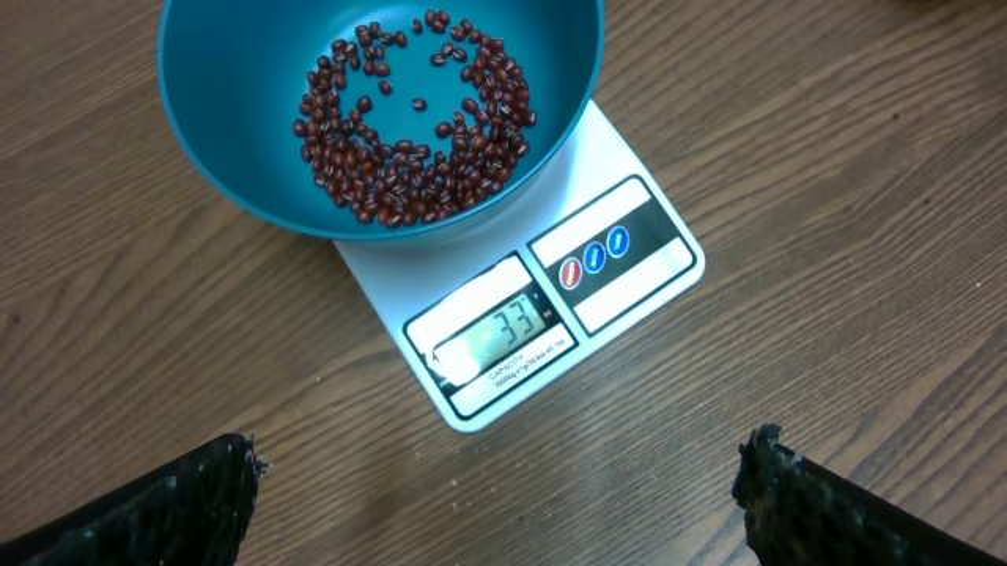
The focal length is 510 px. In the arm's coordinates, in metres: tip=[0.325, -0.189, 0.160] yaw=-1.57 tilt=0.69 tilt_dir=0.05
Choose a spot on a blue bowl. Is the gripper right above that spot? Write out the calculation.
Blue bowl: pixel (239, 47)
Spot straight below the gripper: (516, 429)
Offset right in the image ≈ -0.120 m
Offset up in the image ≈ 0.163 m
Image right, in the arm's axes = (cos(yaw), sin(yaw)) = (cos(-1.57), sin(-1.57)) = (0.001, -1.000)
Image up, in the arm's axes = (-sin(yaw), cos(yaw)) = (1.000, 0.001)
Move = offset right · image right + offset up · image up = -0.120 · (0.001, -1.000) + 0.163 · (1.000, 0.001) = (0.163, 0.120) m
New position = tip + move = (0.325, -0.189) + (0.163, 0.120) = (0.488, -0.069) m
Length of the move = √(0.163² + 0.120²) = 0.202 m
Lined up (within 0.02 m)? 0.202 ≥ 0.02, so no
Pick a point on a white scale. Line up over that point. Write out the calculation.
White scale: pixel (505, 301)
Spot straight below the gripper: (516, 429)
Offset right in the image ≈ -0.005 m
Offset up in the image ≈ 0.061 m
Image right, in the arm's axes = (cos(yaw), sin(yaw)) = (cos(-1.57), sin(-1.57)) = (0.001, -1.000)
Image up, in the arm's axes = (-sin(yaw), cos(yaw)) = (1.000, 0.001)
Move = offset right · image right + offset up · image up = -0.005 · (0.001, -1.000) + 0.061 · (1.000, 0.001) = (0.061, 0.005) m
New position = tip + move = (0.325, -0.189) + (0.061, 0.005) = (0.386, -0.184) m
Length of the move = √(0.061² + 0.005²) = 0.061 m
Already lined up (within 0.02 m)? 0.061 ≥ 0.02, so no
